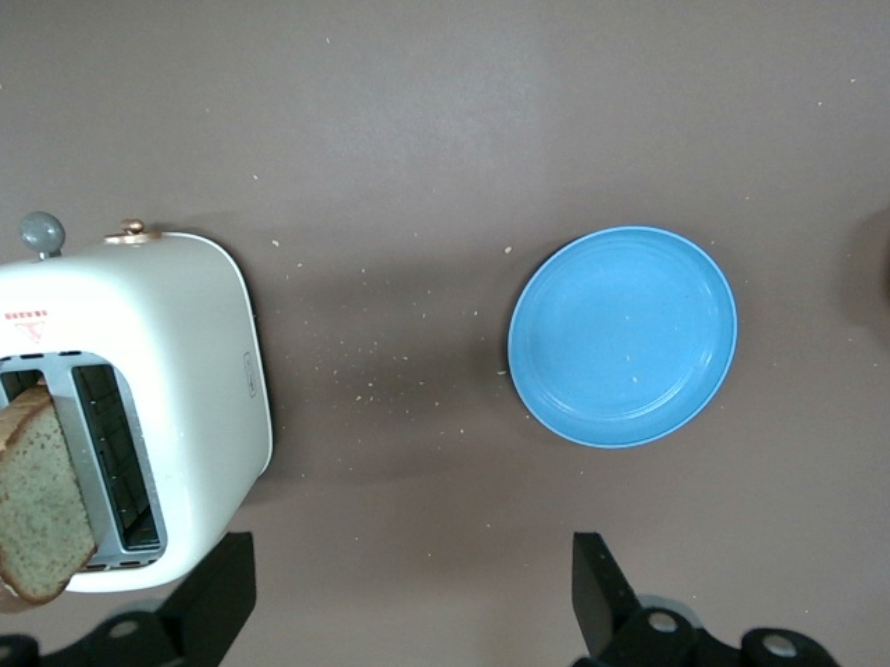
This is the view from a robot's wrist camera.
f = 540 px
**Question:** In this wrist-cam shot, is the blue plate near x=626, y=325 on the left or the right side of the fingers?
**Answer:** right

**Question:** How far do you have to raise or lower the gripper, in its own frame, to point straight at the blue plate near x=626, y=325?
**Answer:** up by 4.7 cm

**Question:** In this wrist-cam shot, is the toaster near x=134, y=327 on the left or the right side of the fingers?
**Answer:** left

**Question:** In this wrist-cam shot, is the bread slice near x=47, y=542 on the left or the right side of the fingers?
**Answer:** left

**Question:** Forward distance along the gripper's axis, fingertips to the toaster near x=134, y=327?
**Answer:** 15.5 cm

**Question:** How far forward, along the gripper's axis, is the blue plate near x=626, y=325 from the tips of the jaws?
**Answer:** 31.8 cm

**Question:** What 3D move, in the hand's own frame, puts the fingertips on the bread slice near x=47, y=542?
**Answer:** left by 22.1 cm, down by 6.7 cm, forward by 13.7 cm

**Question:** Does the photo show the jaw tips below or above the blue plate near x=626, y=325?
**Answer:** below

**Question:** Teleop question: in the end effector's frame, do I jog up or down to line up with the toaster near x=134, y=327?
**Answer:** up

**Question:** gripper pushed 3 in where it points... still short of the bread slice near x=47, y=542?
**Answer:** yes

